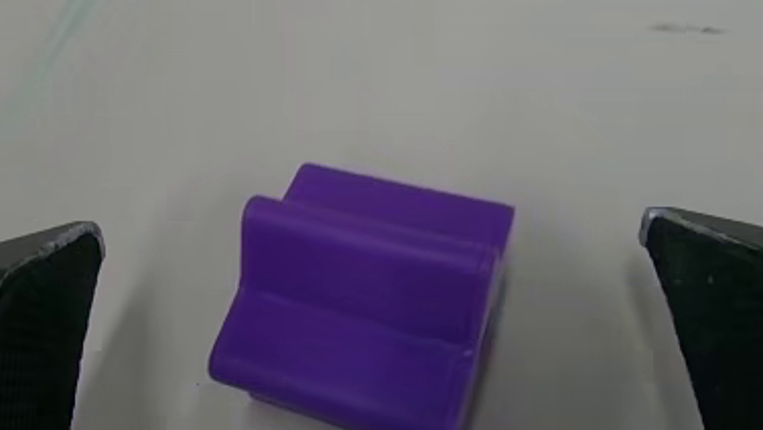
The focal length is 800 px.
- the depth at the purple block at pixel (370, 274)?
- 93 millimetres
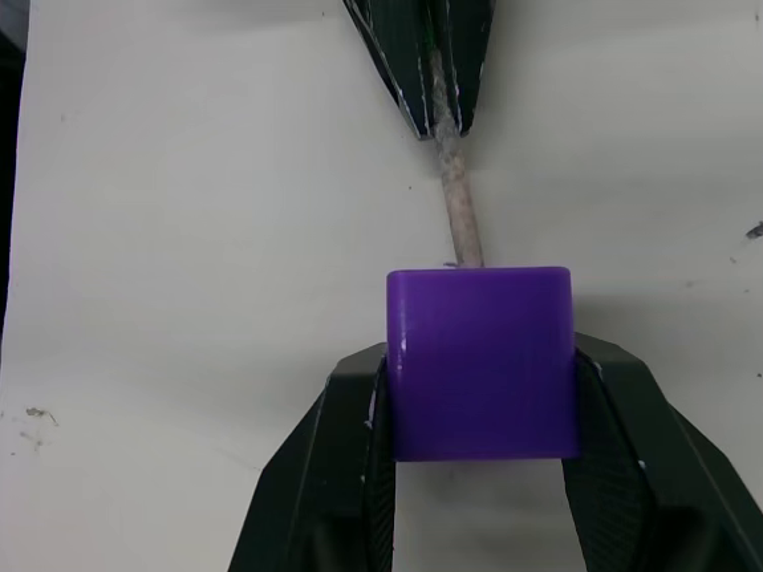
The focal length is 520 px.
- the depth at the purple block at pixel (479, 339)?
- 79 millimetres
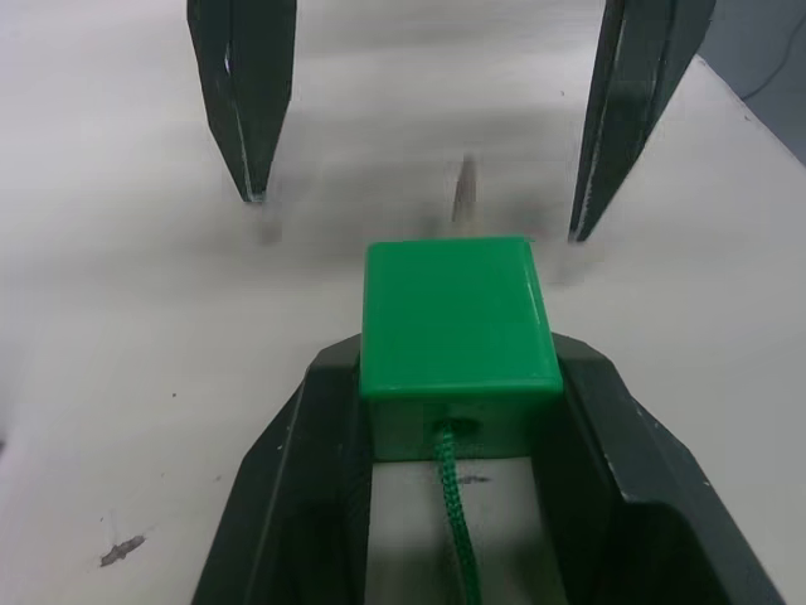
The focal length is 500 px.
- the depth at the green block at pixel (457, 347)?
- 72 millimetres
